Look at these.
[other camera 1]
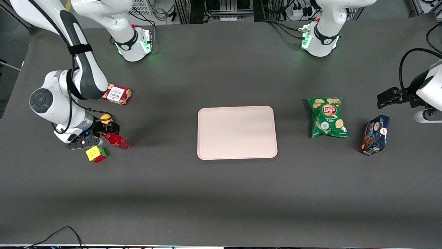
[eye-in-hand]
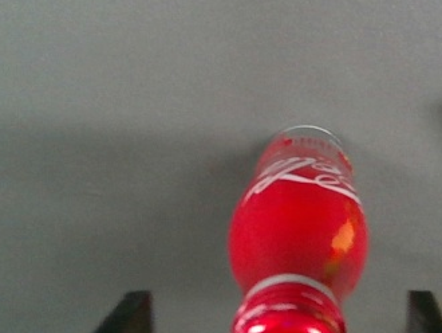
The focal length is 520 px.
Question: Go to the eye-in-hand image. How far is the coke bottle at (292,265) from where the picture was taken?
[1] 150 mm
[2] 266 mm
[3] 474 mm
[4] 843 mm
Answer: 1

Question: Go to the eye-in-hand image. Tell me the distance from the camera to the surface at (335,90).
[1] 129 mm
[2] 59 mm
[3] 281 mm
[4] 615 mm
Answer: 3

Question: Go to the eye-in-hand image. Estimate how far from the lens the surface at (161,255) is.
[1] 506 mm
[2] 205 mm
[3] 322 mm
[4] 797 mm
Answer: 3

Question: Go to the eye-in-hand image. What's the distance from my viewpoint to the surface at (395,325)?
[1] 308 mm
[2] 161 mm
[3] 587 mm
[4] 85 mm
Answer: 1

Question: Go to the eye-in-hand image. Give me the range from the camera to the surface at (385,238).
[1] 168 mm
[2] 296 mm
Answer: 2

